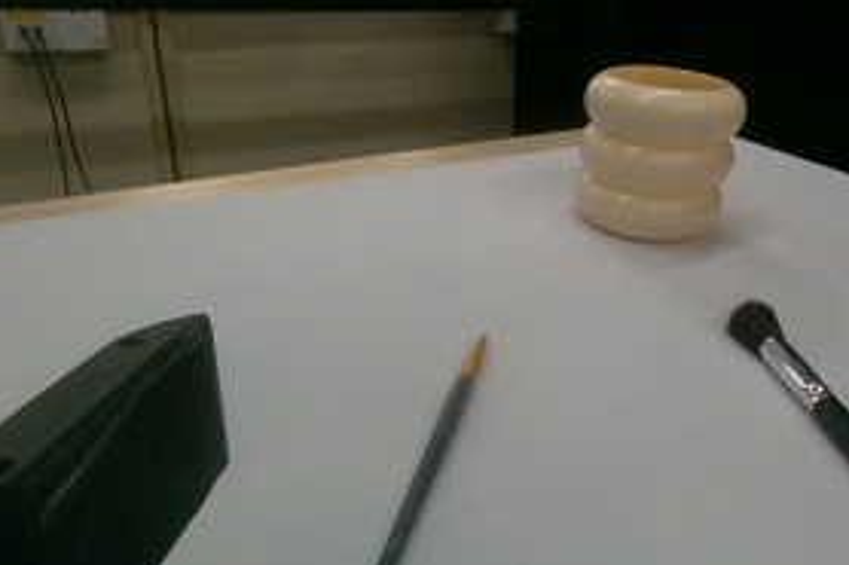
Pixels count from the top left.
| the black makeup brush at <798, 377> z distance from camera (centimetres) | 30 |
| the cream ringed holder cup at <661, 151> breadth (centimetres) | 10 |
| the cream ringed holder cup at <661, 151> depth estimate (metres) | 0.41 |
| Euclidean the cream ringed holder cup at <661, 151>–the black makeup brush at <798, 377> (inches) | 7 |
